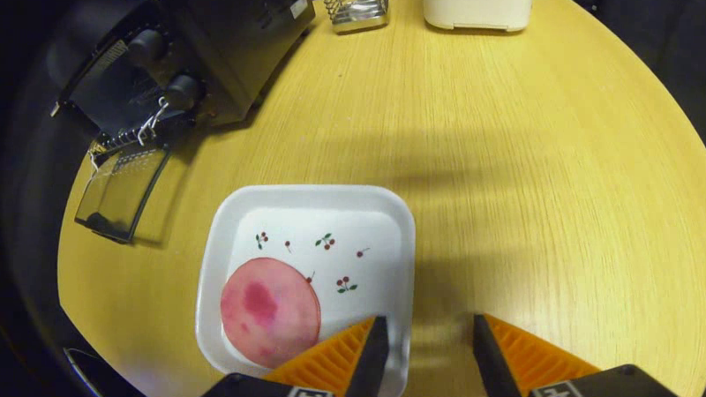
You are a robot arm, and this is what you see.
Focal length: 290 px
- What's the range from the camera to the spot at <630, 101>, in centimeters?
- That's 16.5 centimeters.
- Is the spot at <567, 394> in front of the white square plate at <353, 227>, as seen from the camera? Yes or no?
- Yes.
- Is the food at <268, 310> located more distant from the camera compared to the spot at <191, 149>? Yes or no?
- No.
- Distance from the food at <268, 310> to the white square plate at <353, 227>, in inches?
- Just about 3.4 inches.
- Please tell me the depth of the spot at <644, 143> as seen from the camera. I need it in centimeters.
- Roughly 14.3 centimeters from the viewpoint.
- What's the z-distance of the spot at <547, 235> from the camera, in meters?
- Roughly 0.143 meters.
